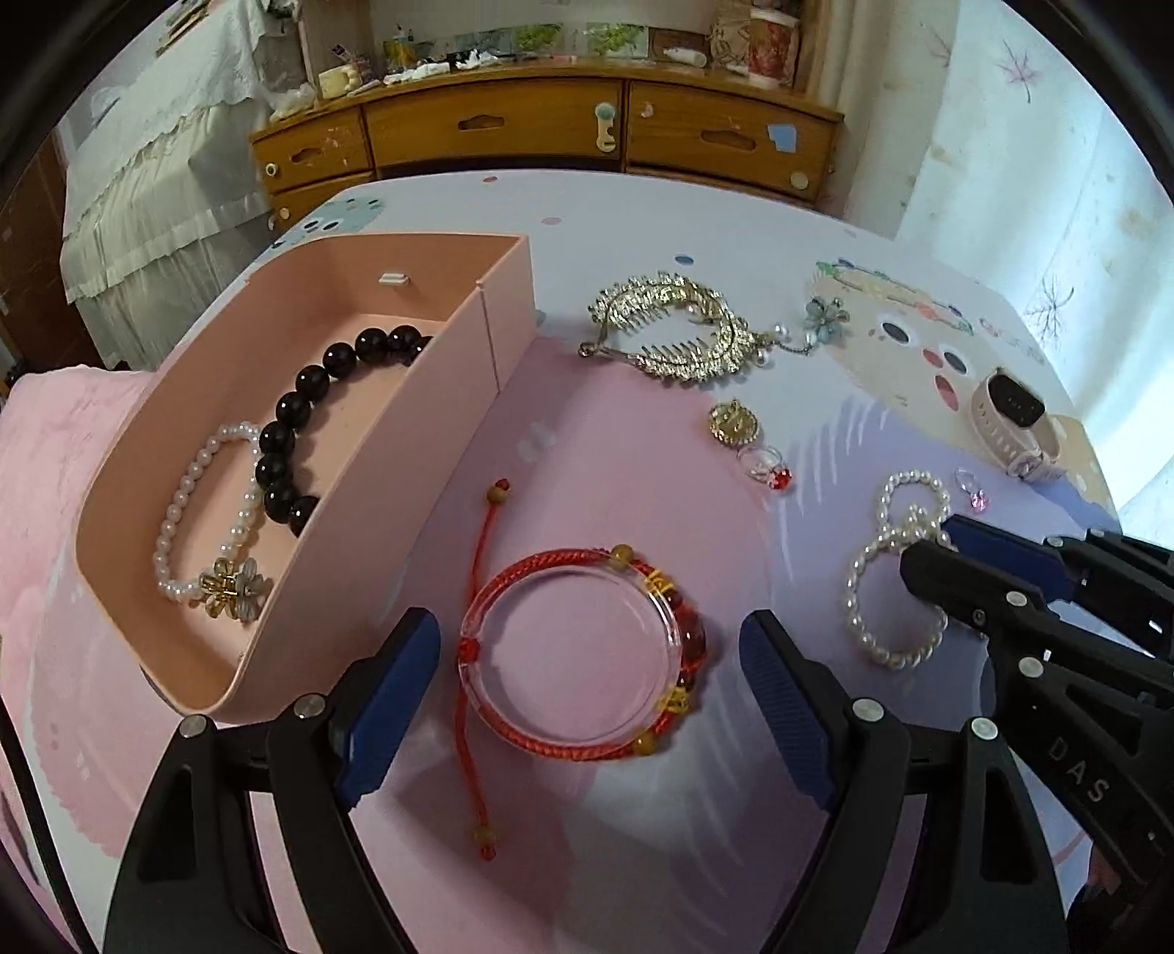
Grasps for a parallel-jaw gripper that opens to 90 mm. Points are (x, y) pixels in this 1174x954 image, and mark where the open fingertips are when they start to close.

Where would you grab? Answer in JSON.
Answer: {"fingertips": [[786, 291], [862, 356]]}

